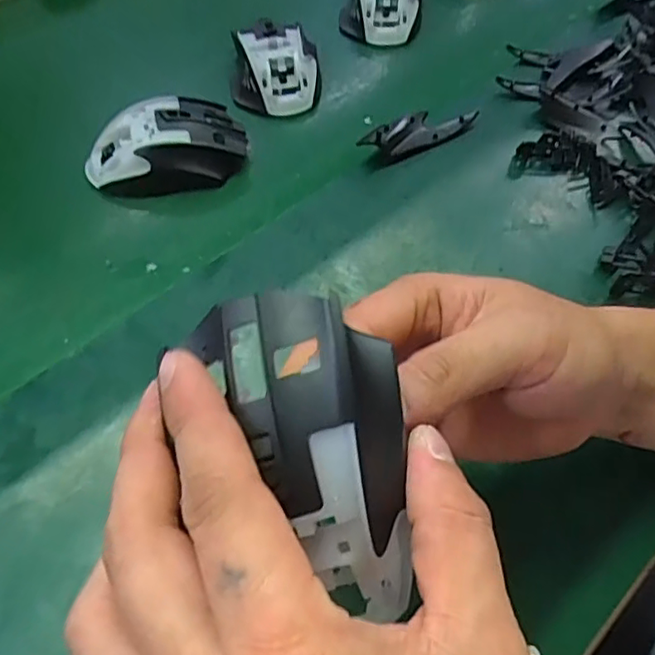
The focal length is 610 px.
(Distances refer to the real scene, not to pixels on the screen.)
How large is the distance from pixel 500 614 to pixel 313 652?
0.056 m

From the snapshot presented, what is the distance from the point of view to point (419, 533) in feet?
0.569

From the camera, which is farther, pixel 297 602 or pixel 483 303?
pixel 483 303

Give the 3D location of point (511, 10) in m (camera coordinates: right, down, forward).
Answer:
(0.190, -0.326, 0.630)

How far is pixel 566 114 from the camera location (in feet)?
1.549

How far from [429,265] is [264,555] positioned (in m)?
0.299

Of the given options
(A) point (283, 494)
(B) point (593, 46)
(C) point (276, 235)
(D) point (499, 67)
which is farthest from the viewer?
(D) point (499, 67)

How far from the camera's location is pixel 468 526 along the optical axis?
0.561 ft

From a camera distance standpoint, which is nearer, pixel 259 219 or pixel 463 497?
pixel 463 497

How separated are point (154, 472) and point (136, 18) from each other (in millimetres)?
694

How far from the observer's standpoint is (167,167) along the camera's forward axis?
16.69 inches

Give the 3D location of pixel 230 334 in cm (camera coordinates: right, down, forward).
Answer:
(-2.9, 0.2, 18.3)

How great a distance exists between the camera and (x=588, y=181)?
44.4 centimetres

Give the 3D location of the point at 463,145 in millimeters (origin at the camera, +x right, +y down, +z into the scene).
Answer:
(103, -138, 464)

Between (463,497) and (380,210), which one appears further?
(380,210)

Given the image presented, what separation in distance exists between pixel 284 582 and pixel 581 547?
0.748ft

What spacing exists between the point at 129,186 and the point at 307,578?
0.355m

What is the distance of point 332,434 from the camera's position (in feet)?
0.569

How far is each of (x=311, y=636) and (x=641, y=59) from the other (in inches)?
20.60

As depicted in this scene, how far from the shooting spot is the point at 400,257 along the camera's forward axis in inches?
16.10

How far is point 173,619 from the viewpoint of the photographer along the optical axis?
14.6 cm

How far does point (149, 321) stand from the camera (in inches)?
14.39

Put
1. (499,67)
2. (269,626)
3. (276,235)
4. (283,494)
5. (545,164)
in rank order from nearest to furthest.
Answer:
(269,626)
(283,494)
(276,235)
(545,164)
(499,67)
